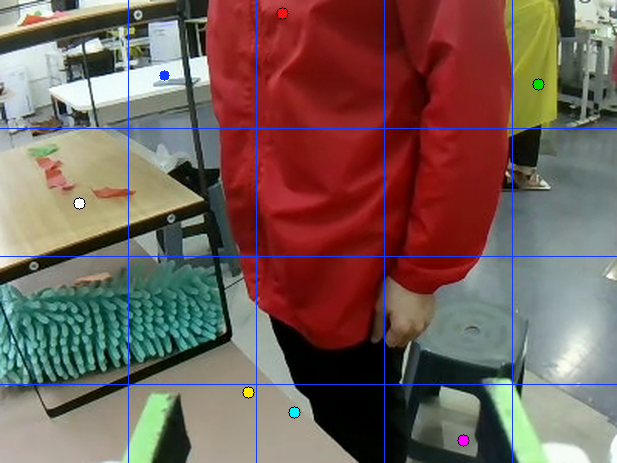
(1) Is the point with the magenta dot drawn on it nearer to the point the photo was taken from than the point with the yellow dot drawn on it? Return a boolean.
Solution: false
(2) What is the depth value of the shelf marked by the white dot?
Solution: ~52.2 centimeters
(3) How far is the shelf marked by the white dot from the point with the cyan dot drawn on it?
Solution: ~29.0 centimeters
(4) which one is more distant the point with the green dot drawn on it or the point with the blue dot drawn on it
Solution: the point with the green dot drawn on it
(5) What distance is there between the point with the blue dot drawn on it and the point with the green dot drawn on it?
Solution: ~174.5 centimeters
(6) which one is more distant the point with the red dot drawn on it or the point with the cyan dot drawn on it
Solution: the point with the red dot drawn on it
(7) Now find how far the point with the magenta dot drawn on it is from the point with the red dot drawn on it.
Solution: ~124.3 centimeters
